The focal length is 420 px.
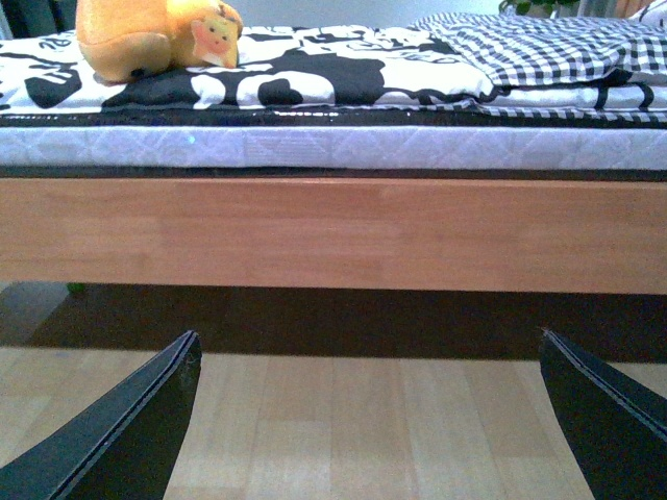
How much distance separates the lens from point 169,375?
0.272ft

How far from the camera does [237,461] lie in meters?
0.659

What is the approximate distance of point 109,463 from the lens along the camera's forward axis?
0.216 feet

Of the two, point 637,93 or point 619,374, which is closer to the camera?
point 619,374

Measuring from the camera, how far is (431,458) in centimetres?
66.1

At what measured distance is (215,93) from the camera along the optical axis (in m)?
0.546

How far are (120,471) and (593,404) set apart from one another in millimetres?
88

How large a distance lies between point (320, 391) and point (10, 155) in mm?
613

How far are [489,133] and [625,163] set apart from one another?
18.6 centimetres

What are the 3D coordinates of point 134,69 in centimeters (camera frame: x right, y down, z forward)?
(-27.3, -25.5, 56.6)

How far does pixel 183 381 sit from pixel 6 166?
2.122 feet

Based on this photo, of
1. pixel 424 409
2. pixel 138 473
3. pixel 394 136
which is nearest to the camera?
pixel 138 473

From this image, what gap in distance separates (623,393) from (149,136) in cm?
56.9

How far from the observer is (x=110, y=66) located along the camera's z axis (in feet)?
1.824

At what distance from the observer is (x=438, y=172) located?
55.5cm

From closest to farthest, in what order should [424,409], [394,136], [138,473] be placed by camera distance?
1. [138,473]
2. [394,136]
3. [424,409]

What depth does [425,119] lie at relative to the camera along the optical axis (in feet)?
1.760

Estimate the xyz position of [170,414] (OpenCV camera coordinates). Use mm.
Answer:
(-33, 32, 84)

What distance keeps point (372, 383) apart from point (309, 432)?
16.0 centimetres

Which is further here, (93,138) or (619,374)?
(93,138)

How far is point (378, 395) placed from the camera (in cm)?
77.6

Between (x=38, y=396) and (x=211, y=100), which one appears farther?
(x=38, y=396)

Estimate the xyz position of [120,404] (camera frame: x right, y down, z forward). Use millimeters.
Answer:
(-39, 27, 74)
